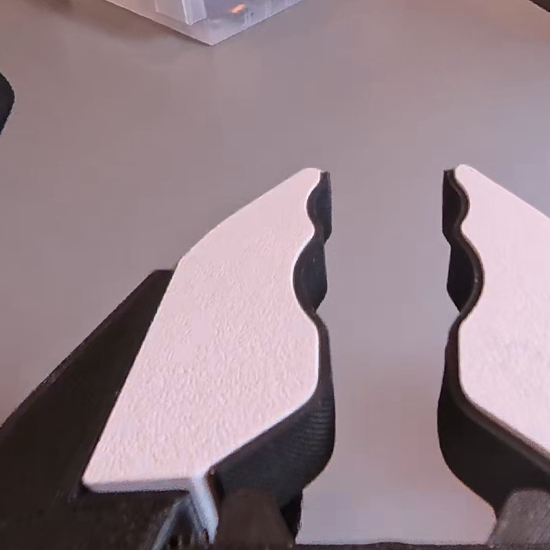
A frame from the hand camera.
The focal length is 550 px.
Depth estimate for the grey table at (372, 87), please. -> approximately 36.0 centimetres
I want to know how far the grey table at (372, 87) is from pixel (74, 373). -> approximately 32.5 centimetres
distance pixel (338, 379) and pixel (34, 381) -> approximately 12.0 centimetres
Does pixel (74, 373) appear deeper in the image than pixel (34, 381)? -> no
